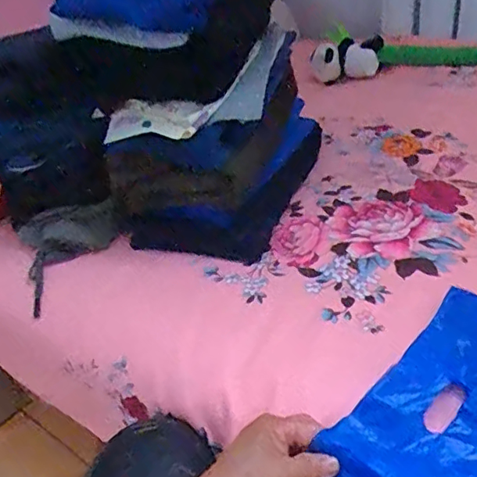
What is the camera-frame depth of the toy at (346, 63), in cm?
103.1
